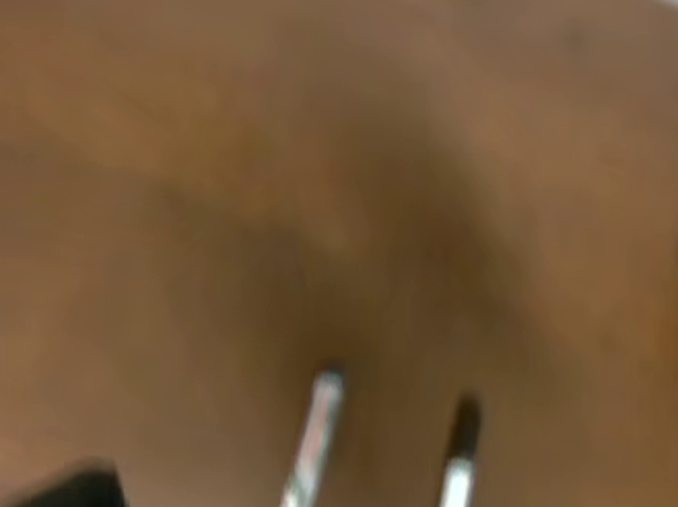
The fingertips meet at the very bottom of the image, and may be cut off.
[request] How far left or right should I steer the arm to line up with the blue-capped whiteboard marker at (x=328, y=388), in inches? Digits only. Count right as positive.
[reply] -2.3
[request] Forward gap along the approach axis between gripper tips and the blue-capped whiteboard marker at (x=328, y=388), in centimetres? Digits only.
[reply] 23.5
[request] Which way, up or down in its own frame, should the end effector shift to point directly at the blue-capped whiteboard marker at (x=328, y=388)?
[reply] down
